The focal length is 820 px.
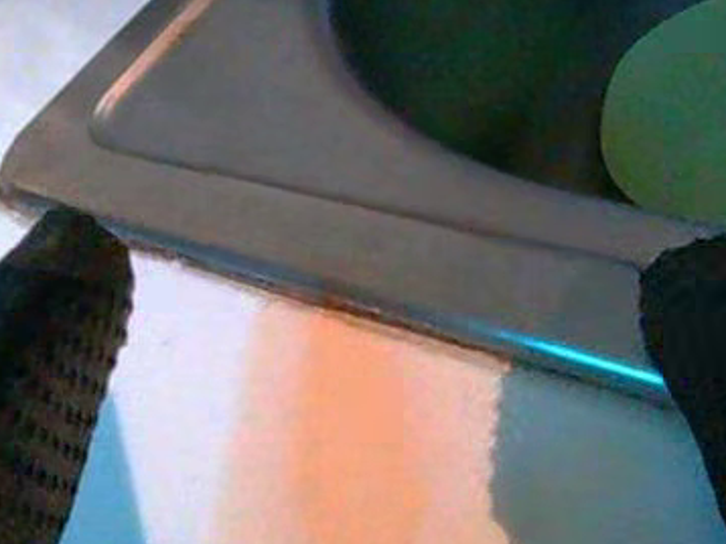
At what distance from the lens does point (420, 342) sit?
0.128 meters

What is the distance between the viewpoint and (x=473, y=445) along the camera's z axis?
0.379 feet

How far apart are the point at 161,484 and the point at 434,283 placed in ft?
0.172

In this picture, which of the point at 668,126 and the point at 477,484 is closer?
the point at 477,484

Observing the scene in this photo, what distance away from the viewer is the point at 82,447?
0.282ft

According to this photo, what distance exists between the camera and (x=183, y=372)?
139 mm

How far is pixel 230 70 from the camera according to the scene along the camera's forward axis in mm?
183

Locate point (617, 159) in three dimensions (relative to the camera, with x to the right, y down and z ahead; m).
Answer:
(0.099, -0.044, 0.317)

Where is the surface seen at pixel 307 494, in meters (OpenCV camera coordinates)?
(-0.008, 0.032, 0.120)

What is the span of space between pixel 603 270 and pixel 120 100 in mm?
124

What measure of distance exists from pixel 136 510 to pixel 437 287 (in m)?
0.057

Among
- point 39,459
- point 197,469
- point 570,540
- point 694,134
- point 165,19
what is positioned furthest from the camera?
point 694,134

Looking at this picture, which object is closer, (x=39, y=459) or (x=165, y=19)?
(x=39, y=459)

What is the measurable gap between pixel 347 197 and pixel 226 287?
0.090ft

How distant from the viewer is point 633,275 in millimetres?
119

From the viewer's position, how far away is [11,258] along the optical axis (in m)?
0.086

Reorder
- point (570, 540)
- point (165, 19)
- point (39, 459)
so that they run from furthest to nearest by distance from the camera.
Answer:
point (165, 19) → point (570, 540) → point (39, 459)

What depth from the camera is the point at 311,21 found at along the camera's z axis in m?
0.190

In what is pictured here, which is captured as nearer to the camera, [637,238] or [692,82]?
[637,238]

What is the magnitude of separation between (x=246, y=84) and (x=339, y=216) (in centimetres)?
5.2

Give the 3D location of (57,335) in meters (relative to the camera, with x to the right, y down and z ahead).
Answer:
(-0.030, 0.006, 0.079)

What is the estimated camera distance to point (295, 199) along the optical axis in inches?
5.87
